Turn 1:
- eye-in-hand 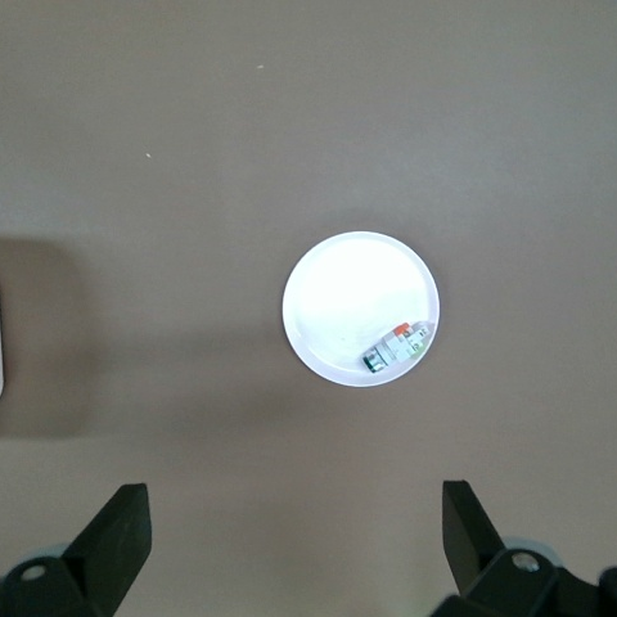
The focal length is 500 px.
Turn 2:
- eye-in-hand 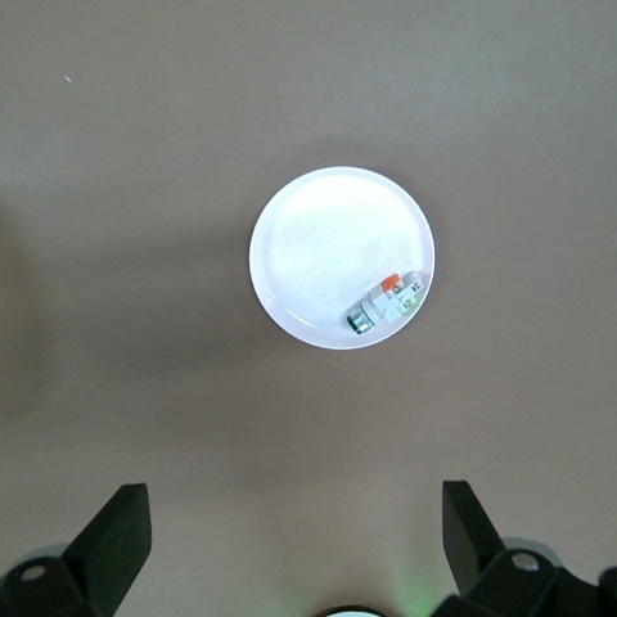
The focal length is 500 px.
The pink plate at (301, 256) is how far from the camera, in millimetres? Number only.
509
